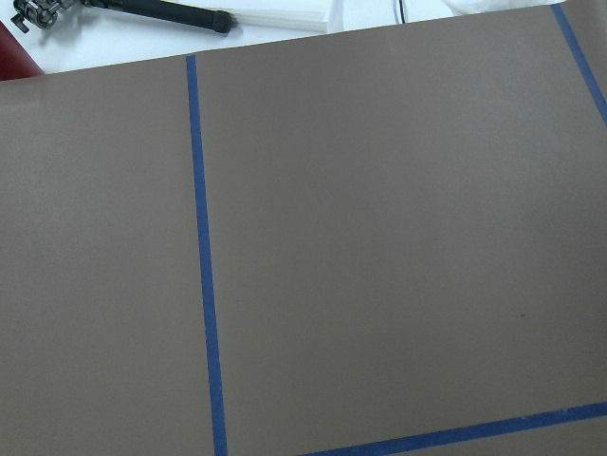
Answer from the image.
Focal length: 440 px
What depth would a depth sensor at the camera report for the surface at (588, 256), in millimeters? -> 383 mm
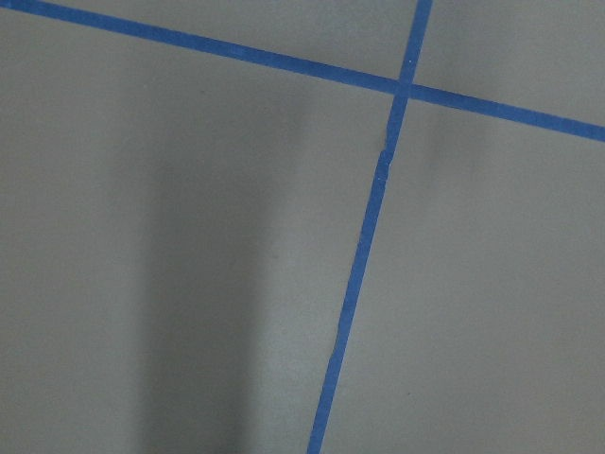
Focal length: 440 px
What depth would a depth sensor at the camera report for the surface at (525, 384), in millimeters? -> 336 mm
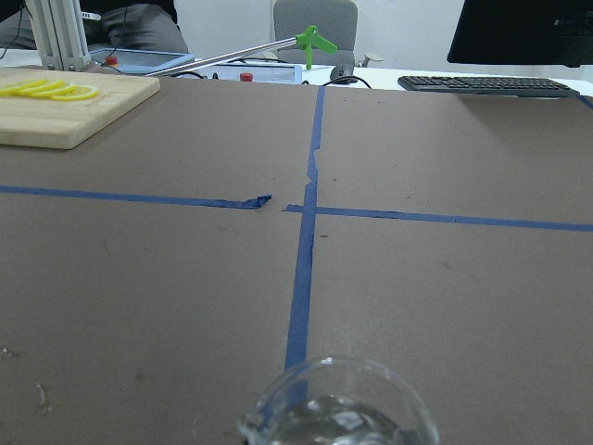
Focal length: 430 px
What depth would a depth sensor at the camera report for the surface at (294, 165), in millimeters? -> 417 mm
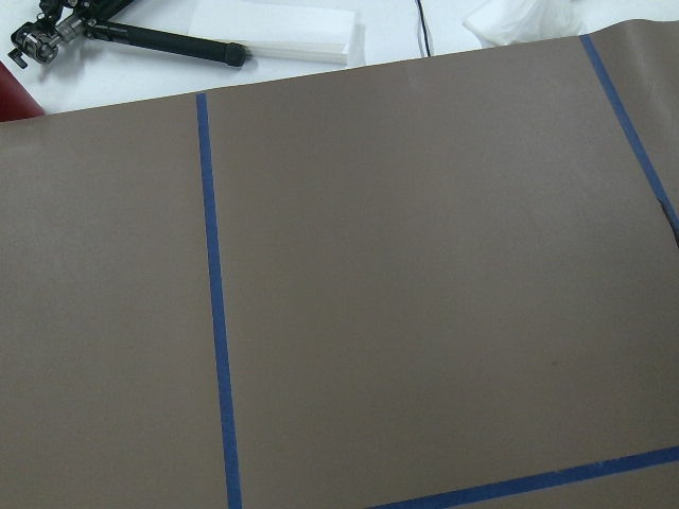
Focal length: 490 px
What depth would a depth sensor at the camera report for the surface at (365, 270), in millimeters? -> 422 mm
